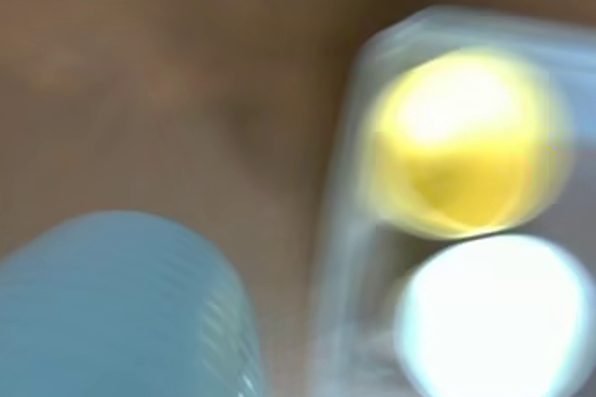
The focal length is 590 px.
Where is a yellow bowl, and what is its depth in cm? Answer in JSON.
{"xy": [466, 165], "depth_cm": 29.2}
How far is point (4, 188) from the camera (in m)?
0.339
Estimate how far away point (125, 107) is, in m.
0.338
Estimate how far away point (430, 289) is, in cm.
26.0
